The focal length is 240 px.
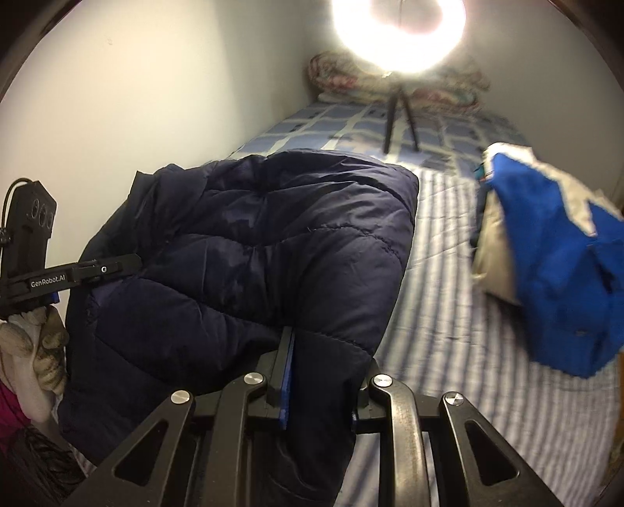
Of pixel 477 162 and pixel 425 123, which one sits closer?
pixel 477 162

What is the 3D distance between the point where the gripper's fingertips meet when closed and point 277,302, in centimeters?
2.7

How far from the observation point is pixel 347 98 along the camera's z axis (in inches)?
32.73

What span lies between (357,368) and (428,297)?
188mm

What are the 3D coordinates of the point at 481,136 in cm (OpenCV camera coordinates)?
(52.8, -41.1, 54.6)

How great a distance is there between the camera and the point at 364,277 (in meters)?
0.104

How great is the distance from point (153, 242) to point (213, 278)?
0.251 ft

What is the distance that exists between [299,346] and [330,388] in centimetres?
2.2

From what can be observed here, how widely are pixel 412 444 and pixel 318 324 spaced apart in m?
0.060

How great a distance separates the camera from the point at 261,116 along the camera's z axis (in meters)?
0.659

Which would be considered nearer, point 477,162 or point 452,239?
point 452,239

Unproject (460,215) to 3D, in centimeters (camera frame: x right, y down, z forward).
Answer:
(21.9, -7.6, 31.0)

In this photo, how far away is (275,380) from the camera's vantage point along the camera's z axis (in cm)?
7.1

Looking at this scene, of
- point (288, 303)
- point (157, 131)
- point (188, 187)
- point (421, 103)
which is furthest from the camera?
point (421, 103)

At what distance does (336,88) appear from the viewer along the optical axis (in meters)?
0.805

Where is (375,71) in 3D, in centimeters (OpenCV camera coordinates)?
(24.1, -77.5, 70.3)

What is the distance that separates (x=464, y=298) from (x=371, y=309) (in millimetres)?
194

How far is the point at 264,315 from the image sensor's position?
0.423 feet

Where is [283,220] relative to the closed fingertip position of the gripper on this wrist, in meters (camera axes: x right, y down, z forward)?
(-0.022, -0.065, 0.024)

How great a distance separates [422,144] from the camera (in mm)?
490

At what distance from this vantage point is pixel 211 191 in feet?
0.592

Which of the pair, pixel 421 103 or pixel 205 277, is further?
pixel 421 103

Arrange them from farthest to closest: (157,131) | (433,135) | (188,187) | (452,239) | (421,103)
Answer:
(421,103) > (433,135) > (157,131) > (452,239) > (188,187)

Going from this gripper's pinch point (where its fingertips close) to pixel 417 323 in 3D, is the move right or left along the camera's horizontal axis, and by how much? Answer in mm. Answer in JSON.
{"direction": "right", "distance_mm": 100}

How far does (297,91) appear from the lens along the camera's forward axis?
30.21 inches

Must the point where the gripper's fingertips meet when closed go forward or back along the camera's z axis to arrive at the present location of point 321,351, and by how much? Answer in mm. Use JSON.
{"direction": "back", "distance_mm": 42}

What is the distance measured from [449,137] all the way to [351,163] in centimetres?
56.7
